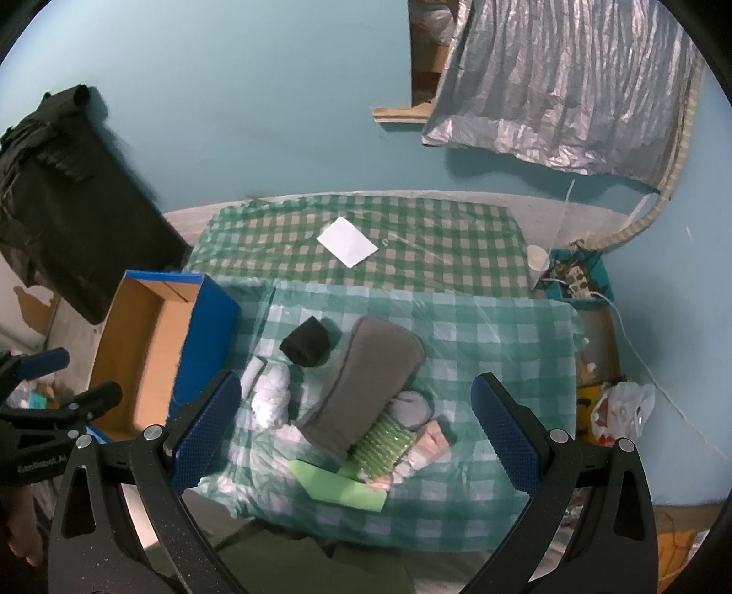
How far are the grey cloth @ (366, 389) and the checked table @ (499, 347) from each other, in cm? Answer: Straight line: 21 cm.
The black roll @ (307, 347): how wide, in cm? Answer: Around 7 cm across.
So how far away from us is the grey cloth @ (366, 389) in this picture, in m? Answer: Looks like 0.34 m.
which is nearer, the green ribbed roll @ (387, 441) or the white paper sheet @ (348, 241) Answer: The green ribbed roll is closer.
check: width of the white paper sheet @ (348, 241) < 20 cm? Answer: yes
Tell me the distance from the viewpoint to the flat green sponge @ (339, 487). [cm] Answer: Estimated at 31 cm.
